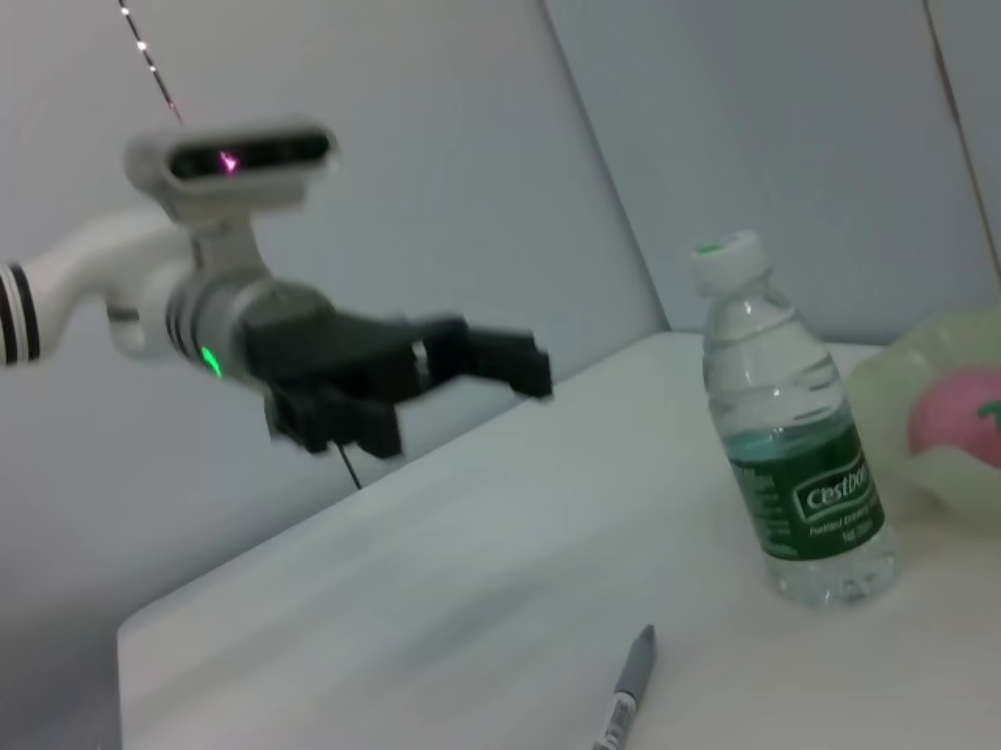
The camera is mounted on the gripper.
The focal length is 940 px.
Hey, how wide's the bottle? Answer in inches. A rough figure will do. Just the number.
2

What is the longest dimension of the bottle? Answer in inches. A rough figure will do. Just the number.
7

